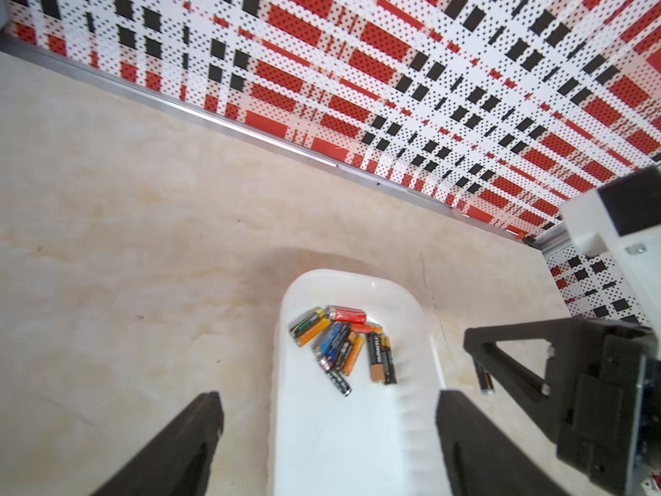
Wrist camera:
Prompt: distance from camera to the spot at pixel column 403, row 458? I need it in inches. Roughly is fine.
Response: Around 11 inches.

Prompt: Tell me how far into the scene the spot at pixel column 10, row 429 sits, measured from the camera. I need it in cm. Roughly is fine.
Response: About 19 centimetres.

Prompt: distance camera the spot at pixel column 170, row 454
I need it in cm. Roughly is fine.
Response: The depth is 7 centimetres.

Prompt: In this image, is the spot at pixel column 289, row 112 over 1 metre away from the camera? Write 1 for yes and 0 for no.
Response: 0

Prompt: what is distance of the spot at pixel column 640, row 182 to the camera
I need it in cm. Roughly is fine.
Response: That's 16 centimetres.

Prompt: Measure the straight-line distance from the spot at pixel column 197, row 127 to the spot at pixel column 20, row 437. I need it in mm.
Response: Estimated: 344 millimetres.

